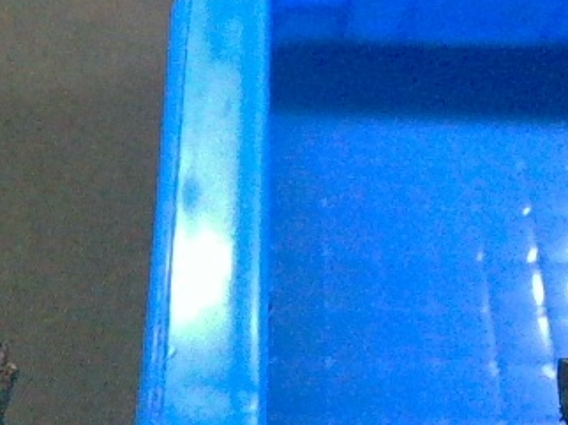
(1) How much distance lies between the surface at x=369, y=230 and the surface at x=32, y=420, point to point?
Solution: 15.5 centimeters
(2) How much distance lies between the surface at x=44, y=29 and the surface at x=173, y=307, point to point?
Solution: 29.3 centimeters
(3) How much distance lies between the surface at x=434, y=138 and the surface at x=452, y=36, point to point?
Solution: 5.2 centimeters
